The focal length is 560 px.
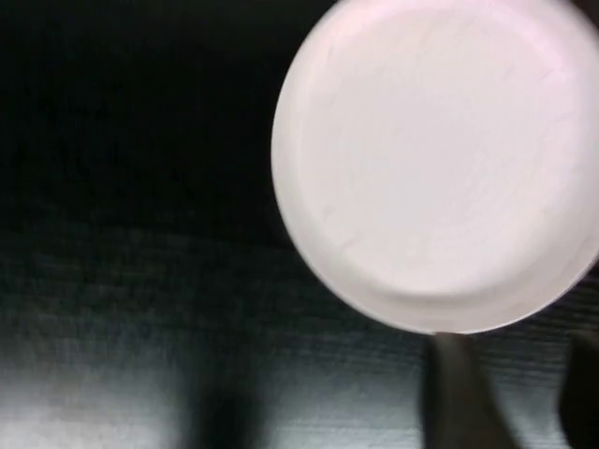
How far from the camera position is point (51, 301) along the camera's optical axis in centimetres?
28.3

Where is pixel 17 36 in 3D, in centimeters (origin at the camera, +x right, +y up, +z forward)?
(-13.4, 9.5, 27.4)

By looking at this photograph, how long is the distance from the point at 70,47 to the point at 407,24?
169mm

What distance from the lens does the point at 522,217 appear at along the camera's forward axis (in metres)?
0.311

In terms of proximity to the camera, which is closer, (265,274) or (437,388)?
(437,388)

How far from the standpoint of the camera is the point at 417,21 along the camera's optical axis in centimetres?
29.7

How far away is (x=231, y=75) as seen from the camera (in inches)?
11.32

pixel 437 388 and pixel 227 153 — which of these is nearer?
pixel 437 388

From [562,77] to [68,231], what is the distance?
0.889 ft

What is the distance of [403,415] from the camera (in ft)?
1.005

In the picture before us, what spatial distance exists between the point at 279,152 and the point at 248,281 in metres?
0.068

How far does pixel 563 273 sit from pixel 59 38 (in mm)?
288

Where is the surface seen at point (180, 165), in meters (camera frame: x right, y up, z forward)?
(-0.059, 0.034, 0.286)

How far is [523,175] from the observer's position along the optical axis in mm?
310

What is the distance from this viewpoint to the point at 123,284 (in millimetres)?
286

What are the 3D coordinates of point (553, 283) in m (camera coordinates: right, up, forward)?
(0.140, -0.028, 0.311)

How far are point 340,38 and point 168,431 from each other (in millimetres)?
219

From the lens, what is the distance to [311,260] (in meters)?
0.295

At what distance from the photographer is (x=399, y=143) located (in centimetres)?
30.0

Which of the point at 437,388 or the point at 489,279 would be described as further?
the point at 489,279

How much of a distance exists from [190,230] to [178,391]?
0.083 meters
